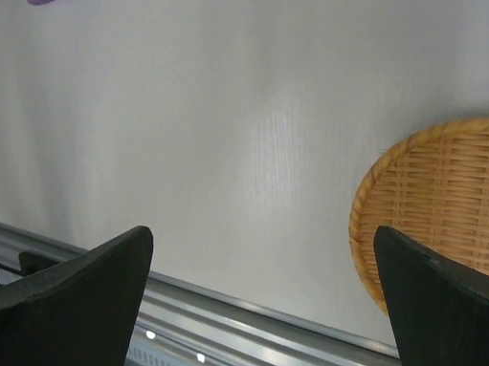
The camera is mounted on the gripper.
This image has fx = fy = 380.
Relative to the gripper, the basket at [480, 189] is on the right.
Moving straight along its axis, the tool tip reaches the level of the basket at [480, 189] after 7.5cm.
